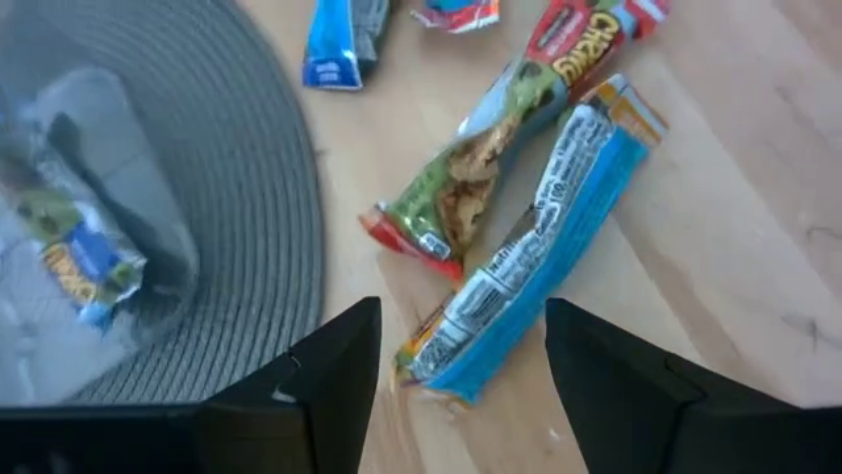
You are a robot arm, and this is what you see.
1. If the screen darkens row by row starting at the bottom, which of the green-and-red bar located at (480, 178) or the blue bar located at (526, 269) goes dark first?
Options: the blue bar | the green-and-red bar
the blue bar
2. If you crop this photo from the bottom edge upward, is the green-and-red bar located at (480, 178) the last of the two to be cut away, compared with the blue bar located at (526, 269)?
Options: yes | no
yes
